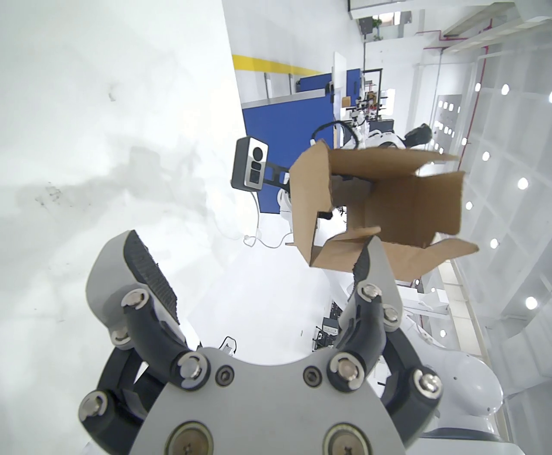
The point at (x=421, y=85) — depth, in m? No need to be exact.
Its depth is about 5.77 m.
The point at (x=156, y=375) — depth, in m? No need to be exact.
Its depth is about 0.06 m.
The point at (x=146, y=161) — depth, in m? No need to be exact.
Its depth is about 0.29 m.
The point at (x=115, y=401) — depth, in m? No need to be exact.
Its depth is about 0.06 m.
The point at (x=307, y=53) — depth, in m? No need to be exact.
Its depth is about 2.83 m.
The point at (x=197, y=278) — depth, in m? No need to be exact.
Its depth is about 0.41 m.
